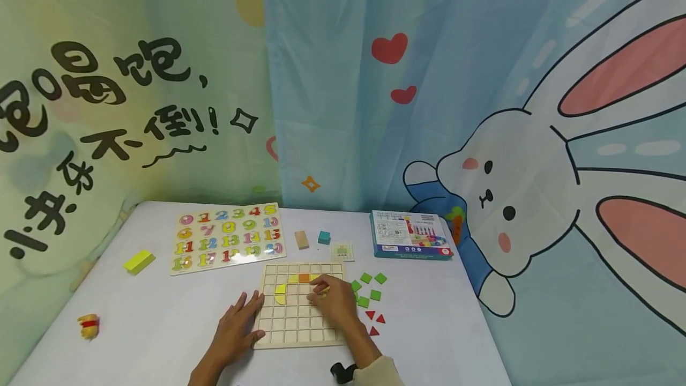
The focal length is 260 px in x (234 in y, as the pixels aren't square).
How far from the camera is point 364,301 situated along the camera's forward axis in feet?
2.166

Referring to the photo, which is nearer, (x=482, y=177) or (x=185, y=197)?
(x=482, y=177)

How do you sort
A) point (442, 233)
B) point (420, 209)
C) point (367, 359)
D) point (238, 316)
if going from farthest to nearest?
point (420, 209) > point (442, 233) > point (238, 316) > point (367, 359)

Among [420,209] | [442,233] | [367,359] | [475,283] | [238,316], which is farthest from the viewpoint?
[420,209]

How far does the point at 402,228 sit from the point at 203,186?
65.1cm

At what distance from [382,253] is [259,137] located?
1.619 ft

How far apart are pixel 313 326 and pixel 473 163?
0.630 meters

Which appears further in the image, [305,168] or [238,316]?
[305,168]

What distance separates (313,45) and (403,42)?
0.186m

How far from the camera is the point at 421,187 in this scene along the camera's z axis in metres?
0.855

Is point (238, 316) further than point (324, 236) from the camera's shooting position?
No

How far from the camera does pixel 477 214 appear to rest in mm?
732

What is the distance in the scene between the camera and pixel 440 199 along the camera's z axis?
86.8cm

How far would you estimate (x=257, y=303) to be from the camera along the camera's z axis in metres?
0.616

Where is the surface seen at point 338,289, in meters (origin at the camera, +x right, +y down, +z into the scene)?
(0.011, 0.231, 0.573)

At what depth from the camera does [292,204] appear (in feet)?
3.006

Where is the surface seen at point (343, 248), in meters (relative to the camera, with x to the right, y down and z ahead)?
(0.027, 0.179, 0.768)

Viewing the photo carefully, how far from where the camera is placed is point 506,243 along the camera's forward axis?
0.622 m

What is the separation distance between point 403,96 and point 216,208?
63.5cm

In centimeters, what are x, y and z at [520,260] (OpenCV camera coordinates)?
(40.7, 16.2, 57.7)

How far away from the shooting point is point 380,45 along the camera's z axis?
536 millimetres

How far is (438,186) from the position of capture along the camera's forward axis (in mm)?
819

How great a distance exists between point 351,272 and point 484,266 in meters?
0.344
